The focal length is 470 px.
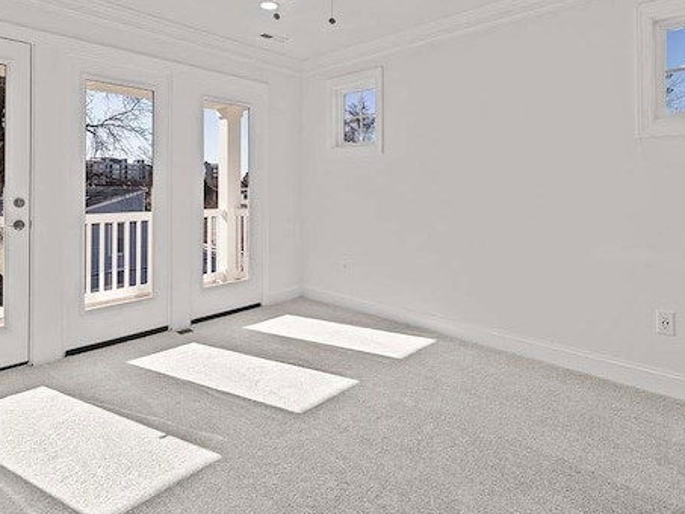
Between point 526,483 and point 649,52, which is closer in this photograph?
point 526,483

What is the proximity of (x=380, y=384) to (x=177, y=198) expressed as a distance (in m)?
2.28

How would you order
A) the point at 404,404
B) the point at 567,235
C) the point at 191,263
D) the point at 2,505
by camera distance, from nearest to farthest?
the point at 2,505 → the point at 404,404 → the point at 567,235 → the point at 191,263

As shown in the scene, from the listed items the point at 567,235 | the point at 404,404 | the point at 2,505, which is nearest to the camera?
the point at 2,505

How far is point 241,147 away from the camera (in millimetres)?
4587

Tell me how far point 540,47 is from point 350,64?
186 centimetres

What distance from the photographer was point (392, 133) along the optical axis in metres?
4.18

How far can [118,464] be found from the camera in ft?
6.95

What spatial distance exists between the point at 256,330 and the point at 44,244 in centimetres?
172

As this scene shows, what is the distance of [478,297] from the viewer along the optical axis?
3.75 meters

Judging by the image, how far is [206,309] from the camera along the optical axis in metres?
4.30

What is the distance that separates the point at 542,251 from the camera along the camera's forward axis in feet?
11.1

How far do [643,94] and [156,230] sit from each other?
3.63 m

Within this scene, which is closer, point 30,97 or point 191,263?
point 30,97

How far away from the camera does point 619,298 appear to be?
306 centimetres

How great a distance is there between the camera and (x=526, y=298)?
3.48 meters

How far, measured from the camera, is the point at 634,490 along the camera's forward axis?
6.61 ft

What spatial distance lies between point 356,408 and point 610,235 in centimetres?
196

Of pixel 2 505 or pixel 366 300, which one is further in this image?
pixel 366 300

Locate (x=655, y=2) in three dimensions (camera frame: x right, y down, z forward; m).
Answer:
(1.88, -1.54, 2.72)

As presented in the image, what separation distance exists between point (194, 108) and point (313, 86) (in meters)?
1.43

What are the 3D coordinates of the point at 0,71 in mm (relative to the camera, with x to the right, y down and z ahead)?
(-2239, -1214, 2898)

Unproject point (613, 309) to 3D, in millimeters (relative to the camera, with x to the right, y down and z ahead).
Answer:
(1738, 323, 3093)
